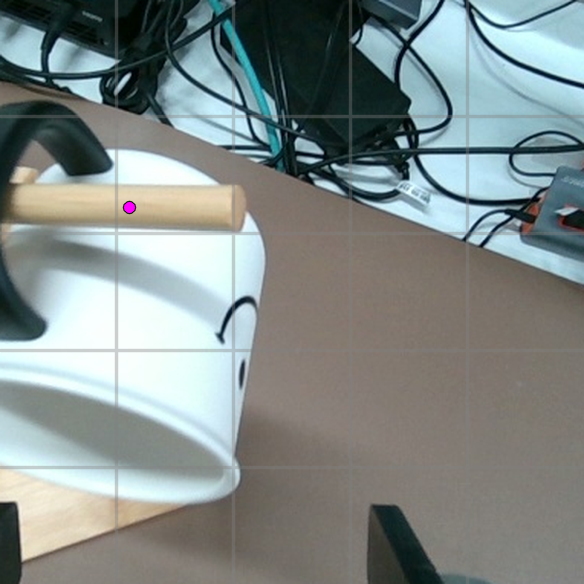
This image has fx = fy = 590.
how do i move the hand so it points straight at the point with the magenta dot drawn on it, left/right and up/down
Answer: Relative to where the gripper currently aims, the point with the magenta dot drawn on it lies 0.4 in left and 3.5 in up.
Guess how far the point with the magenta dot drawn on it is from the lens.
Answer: The distance from the camera to the point with the magenta dot drawn on it comes out to 4.9 in.
